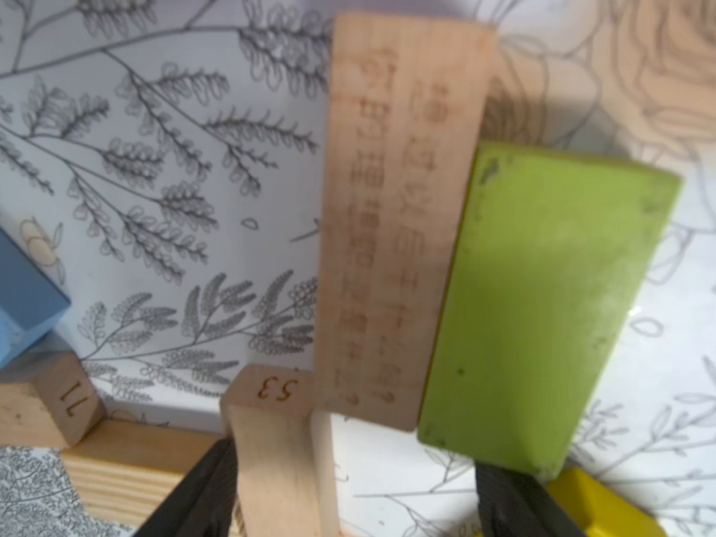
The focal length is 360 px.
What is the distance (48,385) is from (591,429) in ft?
0.492

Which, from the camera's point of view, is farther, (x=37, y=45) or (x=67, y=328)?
(x=67, y=328)

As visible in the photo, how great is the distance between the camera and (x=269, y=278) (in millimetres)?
91

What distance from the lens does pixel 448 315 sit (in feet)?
0.223

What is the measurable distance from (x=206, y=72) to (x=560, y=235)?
0.074 meters

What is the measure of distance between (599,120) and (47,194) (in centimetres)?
12.9

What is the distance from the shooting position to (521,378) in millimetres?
70

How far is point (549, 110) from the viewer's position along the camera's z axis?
0.064 meters

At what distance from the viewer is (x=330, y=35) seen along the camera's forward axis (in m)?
0.066

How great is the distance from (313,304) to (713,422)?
0.092 metres

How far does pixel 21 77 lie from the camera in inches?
3.23

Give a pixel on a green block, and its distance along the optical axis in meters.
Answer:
[538,306], 0.063 meters

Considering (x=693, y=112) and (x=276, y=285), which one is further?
(x=276, y=285)

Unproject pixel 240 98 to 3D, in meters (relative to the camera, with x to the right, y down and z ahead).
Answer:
(-0.025, -0.034, 0.074)

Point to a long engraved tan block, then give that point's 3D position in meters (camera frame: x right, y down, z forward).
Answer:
[394, 217], at (0.006, -0.009, 0.063)

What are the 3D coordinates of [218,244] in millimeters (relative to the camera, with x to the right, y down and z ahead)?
(-35, -6, 89)

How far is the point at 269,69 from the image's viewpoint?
70 millimetres

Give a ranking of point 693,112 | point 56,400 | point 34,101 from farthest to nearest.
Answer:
point 56,400
point 34,101
point 693,112

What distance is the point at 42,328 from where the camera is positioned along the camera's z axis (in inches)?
4.13
